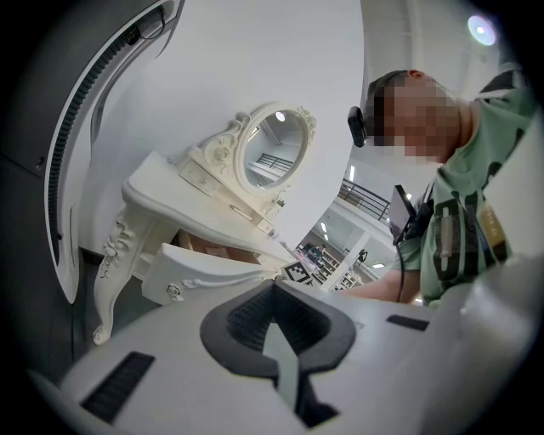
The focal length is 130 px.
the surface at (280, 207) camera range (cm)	93.7
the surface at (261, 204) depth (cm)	93.7
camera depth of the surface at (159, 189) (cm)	21.4
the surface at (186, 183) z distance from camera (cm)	41.1
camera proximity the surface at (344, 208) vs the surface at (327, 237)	surface at (344, 208)
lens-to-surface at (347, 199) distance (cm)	400.2
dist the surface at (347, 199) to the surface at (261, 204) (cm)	412.9
